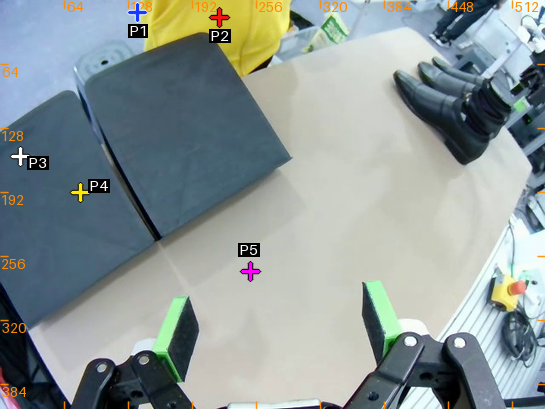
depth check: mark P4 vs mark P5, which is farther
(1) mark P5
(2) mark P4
(1) mark P5
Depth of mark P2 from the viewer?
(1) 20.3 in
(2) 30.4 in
(1) 20.3 in
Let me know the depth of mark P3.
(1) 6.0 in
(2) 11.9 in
(2) 11.9 in
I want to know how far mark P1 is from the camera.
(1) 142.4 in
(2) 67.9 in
(2) 67.9 in
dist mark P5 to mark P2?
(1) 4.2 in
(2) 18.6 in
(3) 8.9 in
(2) 18.6 in
